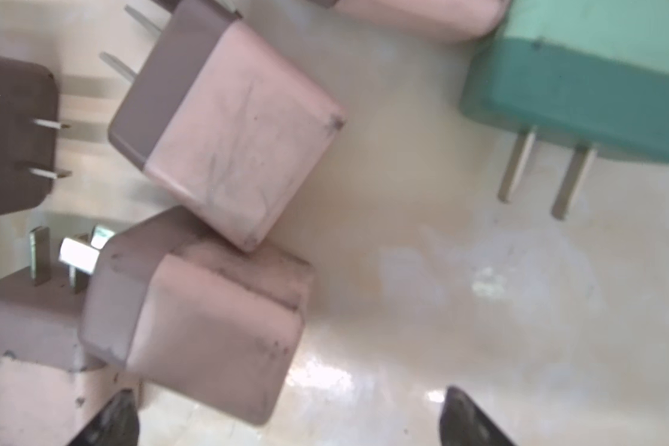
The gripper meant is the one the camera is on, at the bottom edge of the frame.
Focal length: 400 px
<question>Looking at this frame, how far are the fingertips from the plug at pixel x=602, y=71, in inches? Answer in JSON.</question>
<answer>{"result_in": 3.7}</answer>
